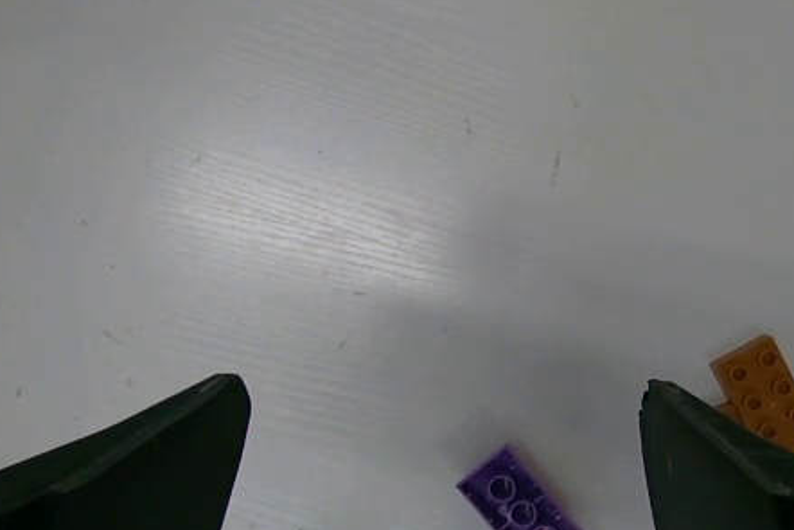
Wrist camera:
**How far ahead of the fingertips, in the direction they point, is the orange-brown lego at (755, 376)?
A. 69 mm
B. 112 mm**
B

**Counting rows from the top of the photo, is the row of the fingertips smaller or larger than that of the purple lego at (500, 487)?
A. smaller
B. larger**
A

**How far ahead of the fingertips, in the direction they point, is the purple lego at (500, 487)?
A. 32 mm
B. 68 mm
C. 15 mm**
B

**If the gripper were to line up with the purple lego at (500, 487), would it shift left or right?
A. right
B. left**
A

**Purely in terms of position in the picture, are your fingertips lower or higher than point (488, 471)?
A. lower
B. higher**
B

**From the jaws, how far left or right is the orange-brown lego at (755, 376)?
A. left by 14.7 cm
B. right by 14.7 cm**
B

